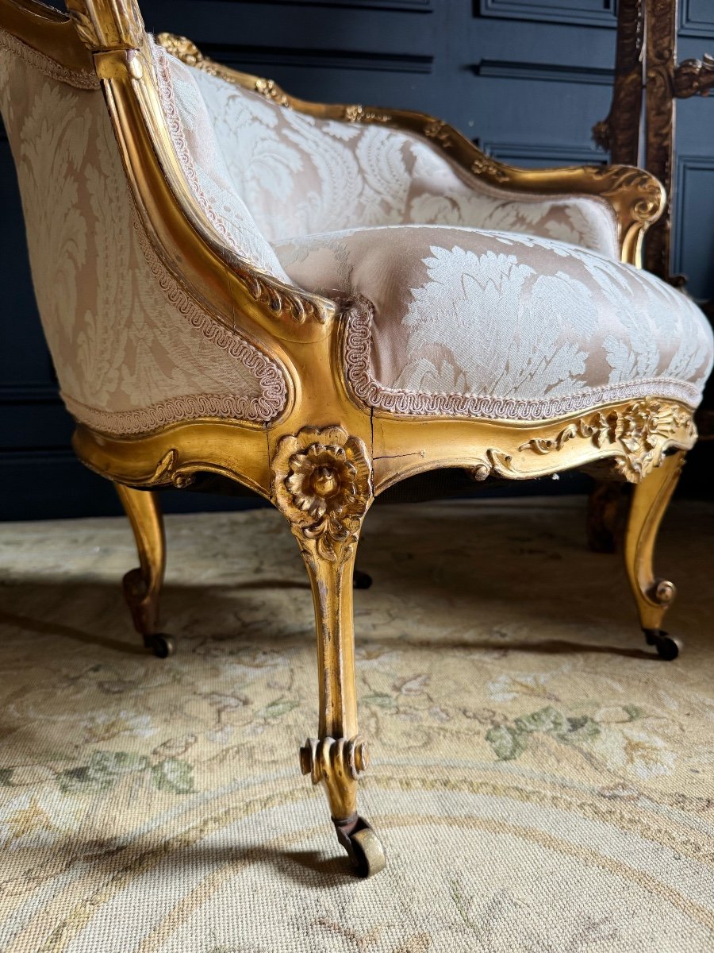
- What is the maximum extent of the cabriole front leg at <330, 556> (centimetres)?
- Roughly 34 centimetres.
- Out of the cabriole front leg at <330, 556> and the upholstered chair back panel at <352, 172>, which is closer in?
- Pretty sure it's the cabriole front leg.
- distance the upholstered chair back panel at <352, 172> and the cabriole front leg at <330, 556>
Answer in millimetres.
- It comes to 618 millimetres.
